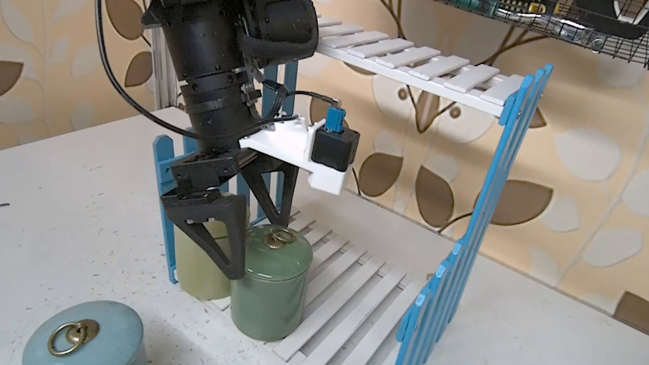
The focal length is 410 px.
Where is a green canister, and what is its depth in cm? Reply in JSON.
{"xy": [269, 291], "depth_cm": 38.8}
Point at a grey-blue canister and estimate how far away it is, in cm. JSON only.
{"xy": [85, 356], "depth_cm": 29.8}
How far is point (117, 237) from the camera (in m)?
0.546
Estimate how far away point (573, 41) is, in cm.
36.4
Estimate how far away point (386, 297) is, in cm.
52.7
